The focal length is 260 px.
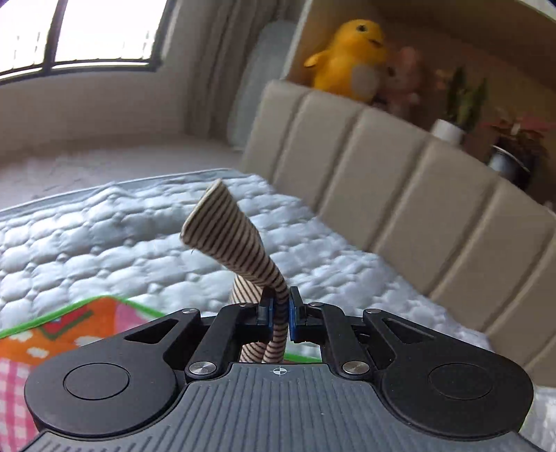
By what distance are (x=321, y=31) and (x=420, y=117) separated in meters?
0.526

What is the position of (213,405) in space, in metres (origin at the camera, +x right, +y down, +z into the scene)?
(-0.015, 0.039, 0.047)

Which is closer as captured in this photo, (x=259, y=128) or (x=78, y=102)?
(x=259, y=128)

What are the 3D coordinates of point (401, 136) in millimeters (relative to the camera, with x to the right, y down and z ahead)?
(287, -218, 536)

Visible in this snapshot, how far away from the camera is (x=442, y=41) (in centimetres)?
66.6

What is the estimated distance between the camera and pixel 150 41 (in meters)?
1.034

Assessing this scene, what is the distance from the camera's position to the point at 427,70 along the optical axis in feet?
2.626

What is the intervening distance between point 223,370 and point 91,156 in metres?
1.215

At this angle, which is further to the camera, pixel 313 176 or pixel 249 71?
pixel 249 71

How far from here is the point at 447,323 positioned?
1.563 feet

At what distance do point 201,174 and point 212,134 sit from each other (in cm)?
86.3

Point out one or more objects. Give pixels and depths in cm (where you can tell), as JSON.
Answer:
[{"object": "window", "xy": [70, 31]}, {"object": "yellow plush toy", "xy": [351, 56], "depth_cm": 71.7}]

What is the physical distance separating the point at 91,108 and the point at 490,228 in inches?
64.99

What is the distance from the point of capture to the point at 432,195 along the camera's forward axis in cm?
50.8

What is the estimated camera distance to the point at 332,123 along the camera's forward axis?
2.113 feet

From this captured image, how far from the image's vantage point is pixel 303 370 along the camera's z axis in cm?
6.1

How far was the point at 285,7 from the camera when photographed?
1180 millimetres

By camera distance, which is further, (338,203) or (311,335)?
(338,203)
